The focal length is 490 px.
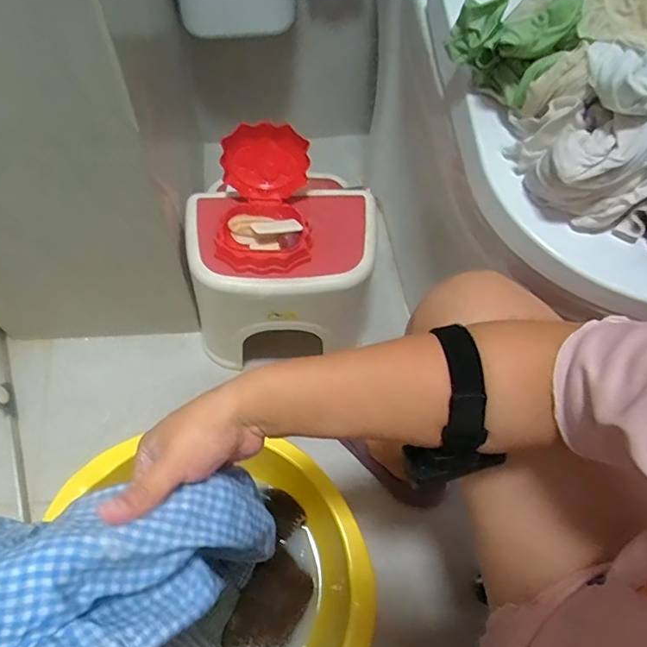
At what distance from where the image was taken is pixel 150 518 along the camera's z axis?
0.920 feet

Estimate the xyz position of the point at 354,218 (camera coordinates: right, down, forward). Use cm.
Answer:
(4.2, -14.9, 73.7)

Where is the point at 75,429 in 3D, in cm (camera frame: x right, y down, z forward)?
(-41.9, 17.8, 78.0)

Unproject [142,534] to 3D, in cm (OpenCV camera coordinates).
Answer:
(-10.7, 12.5, 27.2)

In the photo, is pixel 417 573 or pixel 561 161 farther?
pixel 417 573

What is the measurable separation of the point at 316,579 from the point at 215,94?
83.7 cm

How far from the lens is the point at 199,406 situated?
309mm

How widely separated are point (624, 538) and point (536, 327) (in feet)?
0.589

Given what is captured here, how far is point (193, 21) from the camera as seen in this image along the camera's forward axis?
802 millimetres

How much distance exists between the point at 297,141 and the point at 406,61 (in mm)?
234

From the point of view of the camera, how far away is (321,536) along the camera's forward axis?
67.0cm

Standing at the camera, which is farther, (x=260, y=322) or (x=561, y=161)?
(x=260, y=322)

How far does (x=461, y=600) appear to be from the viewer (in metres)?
0.716

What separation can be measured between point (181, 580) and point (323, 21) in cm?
93.3

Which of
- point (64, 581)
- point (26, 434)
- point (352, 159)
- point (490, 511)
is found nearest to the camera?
point (64, 581)

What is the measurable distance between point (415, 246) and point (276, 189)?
26.3 centimetres

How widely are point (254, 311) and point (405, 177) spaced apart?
1.200ft

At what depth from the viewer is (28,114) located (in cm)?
49.4

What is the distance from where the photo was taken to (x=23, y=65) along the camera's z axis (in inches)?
17.62

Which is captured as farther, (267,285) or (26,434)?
(26,434)

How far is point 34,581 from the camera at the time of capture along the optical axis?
23.6 centimetres

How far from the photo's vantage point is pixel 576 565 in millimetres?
393

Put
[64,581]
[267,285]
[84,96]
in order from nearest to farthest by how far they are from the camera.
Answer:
[64,581] → [84,96] → [267,285]
